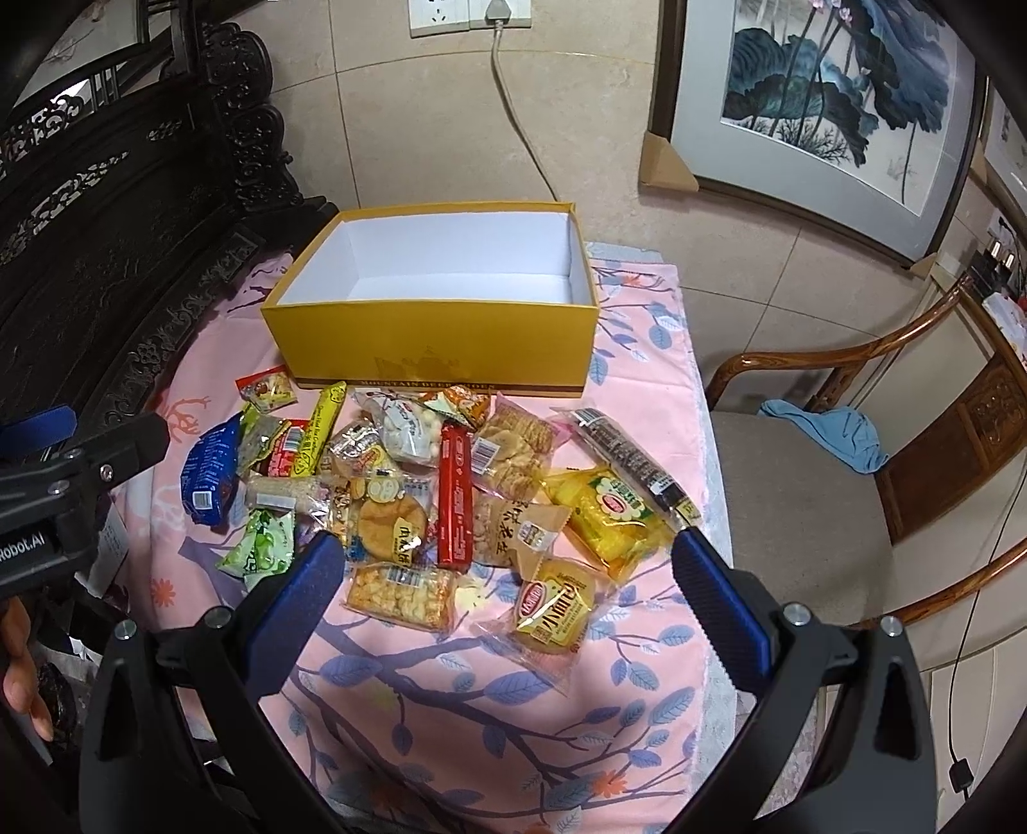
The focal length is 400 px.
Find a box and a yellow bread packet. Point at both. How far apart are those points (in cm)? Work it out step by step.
Box: at (508, 285), depth ≈ 51.9 cm
Yellow bread packet: at (618, 528), depth ≈ 28.0 cm
Gap across the image ≈ 27.9 cm
Depth gap = 51.9 - 28.0 = 23.9 cm
Total distance = sqrt(gap across the image^2 + depth gap^2) = sqrt(27.9^2 + 23.9^2) = 36.7 cm
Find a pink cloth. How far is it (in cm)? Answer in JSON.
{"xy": [379, 707], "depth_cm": 22.9}
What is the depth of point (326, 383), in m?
0.403
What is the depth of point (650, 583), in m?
0.289
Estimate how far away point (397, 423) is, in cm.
32.4
